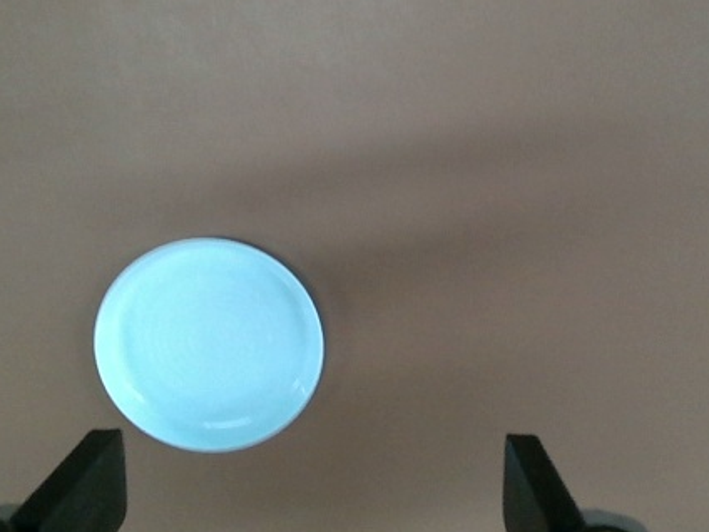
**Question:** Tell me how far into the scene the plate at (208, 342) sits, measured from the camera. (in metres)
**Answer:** Somewhere near 0.553 metres.

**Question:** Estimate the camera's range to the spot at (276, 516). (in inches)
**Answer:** 23.8 inches.

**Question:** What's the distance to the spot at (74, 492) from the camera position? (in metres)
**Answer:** The camera is 0.128 metres from the spot at (74, 492).

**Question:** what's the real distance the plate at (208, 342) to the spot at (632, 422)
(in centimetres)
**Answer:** Roughly 38.8 centimetres in a straight line.

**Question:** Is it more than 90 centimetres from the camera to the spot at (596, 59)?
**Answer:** no

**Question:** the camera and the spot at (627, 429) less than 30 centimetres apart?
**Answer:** no

